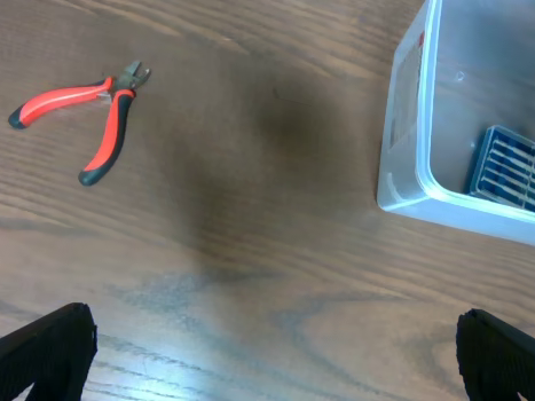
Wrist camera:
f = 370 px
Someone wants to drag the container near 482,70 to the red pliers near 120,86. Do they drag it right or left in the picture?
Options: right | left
left

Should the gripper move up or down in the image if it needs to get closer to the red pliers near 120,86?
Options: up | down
up

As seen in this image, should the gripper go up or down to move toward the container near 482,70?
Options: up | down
up

